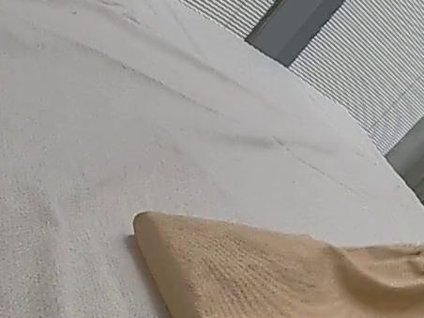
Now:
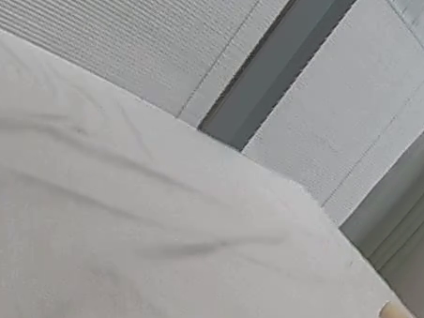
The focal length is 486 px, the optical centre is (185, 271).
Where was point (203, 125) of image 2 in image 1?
[248, 39]
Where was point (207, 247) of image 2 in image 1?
[266, 143]
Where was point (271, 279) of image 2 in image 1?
[328, 184]
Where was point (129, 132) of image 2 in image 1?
[181, 29]
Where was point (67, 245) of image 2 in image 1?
[127, 115]
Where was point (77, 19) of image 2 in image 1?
out of view
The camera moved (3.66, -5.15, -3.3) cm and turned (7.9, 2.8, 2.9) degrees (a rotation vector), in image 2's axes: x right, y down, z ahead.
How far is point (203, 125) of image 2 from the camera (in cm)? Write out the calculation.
Match in image 1: (248, 39)
Lens distortion: too large to triangulate
Depth ≈ 153.0 cm
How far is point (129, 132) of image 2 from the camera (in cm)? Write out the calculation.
Match in image 1: (181, 29)
Lens distortion: too large to triangulate
Depth ≈ 89.4 cm
